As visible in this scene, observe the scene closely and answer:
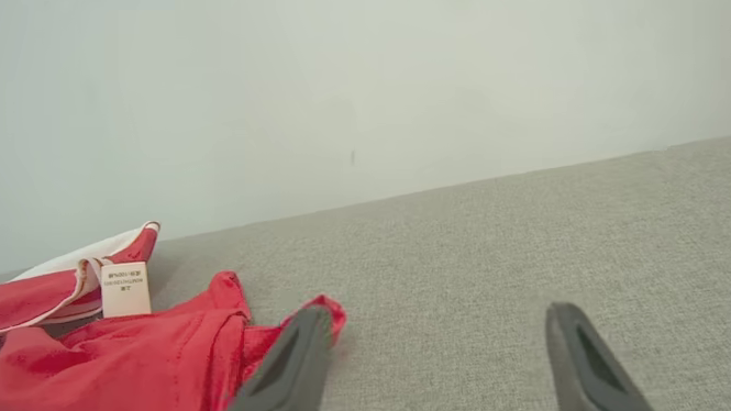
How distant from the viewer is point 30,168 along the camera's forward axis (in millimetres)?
710

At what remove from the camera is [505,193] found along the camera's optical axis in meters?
0.413

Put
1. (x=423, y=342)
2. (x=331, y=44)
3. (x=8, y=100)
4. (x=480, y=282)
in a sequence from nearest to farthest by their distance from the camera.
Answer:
1. (x=423, y=342)
2. (x=480, y=282)
3. (x=331, y=44)
4. (x=8, y=100)

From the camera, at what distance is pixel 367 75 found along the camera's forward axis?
1.989 ft

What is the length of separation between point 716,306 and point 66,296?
14.65 inches

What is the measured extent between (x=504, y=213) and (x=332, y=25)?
0.316 m

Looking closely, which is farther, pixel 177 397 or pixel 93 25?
pixel 93 25

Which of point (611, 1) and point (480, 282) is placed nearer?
point (480, 282)

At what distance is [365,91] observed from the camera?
61.2cm

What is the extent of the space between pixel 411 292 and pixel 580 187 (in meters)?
0.171

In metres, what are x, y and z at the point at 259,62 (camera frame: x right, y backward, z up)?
(-0.105, -0.621, 0.146)

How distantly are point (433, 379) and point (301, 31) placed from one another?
45.7 cm

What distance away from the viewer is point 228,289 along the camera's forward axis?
1.130ft

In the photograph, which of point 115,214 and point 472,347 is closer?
point 472,347

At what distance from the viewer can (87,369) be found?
9.59 inches

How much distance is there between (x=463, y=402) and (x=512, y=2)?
0.454 m

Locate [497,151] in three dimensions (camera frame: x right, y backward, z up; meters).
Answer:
(0.149, -0.607, 0.062)

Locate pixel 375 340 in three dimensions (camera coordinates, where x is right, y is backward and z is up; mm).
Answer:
(5, -272, -68)

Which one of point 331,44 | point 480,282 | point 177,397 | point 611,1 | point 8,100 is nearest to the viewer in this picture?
point 177,397

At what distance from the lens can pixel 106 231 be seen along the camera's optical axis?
0.724 metres

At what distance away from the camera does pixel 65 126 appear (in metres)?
0.684

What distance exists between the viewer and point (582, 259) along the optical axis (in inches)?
11.29

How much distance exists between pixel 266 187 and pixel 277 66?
13.6 centimetres
